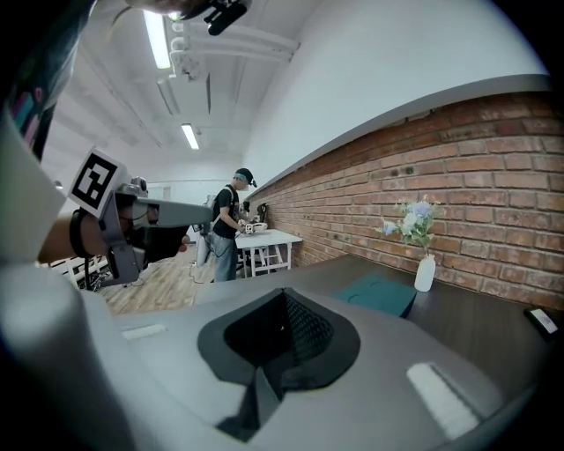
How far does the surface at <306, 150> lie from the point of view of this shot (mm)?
863
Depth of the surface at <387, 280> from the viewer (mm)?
307
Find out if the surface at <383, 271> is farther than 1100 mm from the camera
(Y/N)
N
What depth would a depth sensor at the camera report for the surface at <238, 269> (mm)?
1891
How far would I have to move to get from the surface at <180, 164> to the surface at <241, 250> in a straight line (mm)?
3667
